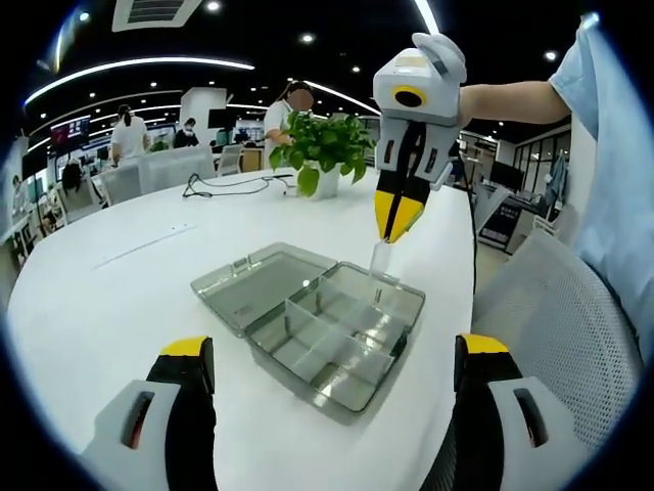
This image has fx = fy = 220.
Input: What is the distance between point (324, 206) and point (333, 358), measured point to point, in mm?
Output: Approximately 512 millimetres
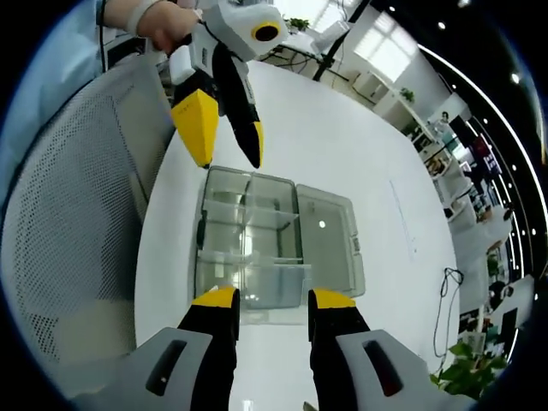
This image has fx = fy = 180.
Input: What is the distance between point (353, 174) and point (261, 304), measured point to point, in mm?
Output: Approximately 352 millimetres
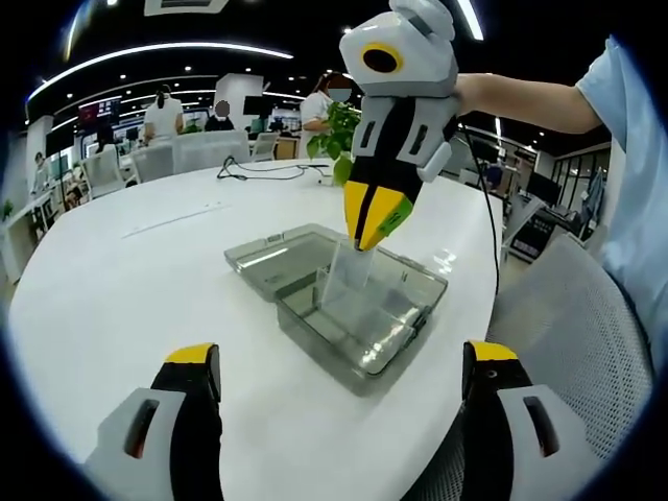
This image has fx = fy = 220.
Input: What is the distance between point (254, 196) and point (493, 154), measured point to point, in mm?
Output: Approximately 5653 millimetres
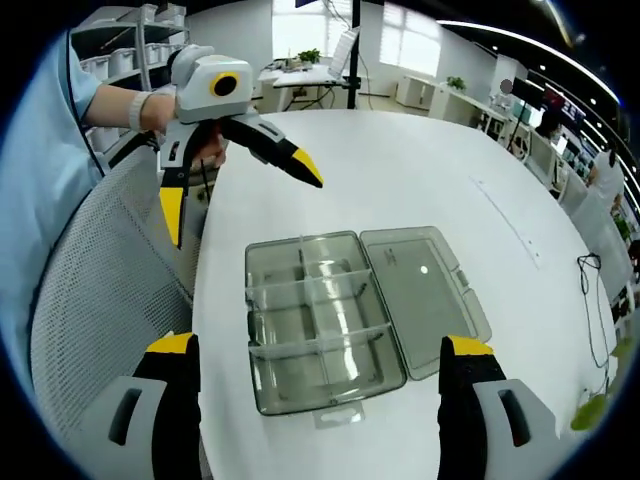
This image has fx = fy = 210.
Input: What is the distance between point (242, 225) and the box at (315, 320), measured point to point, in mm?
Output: Approximately 170 millimetres
